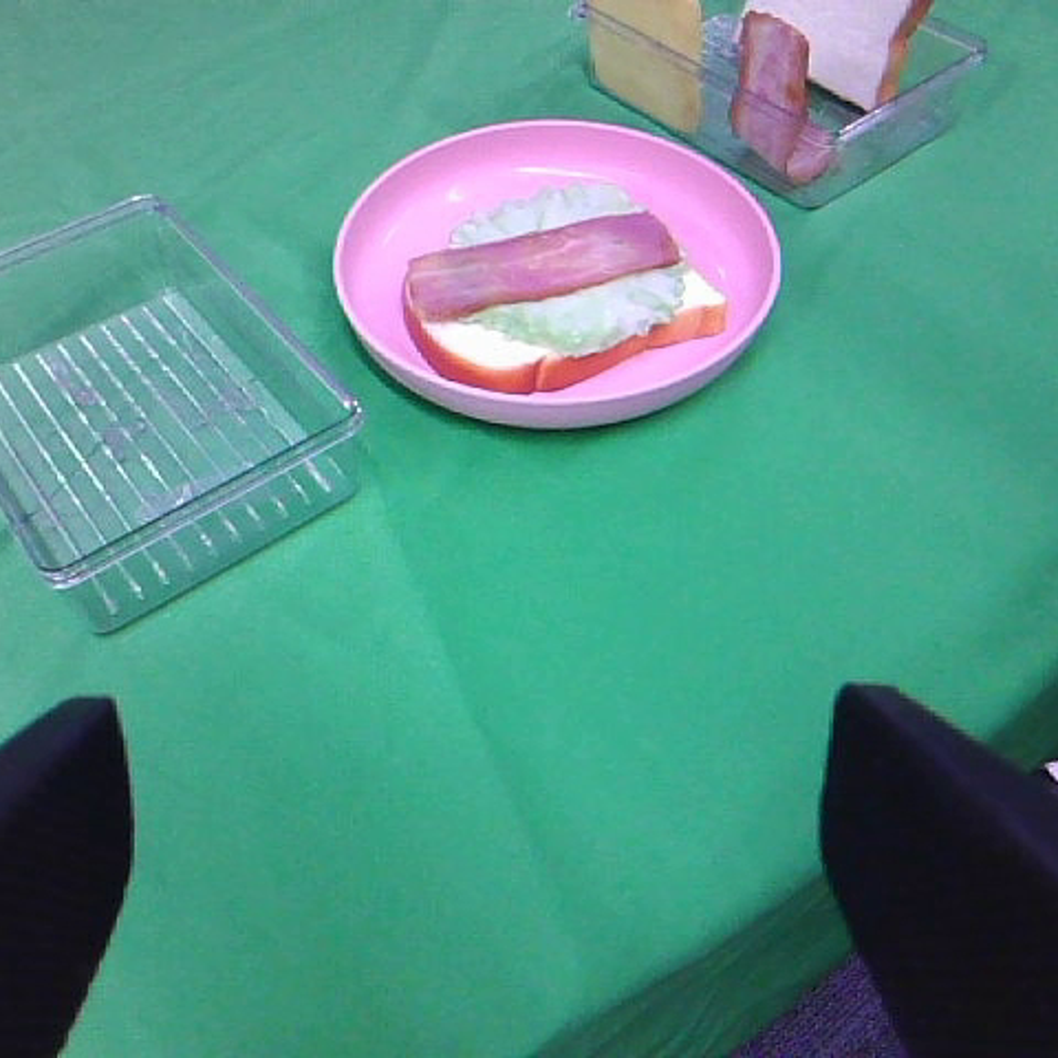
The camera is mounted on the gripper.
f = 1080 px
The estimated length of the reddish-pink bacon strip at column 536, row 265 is five inches.
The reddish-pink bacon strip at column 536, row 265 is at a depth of twenty inches.
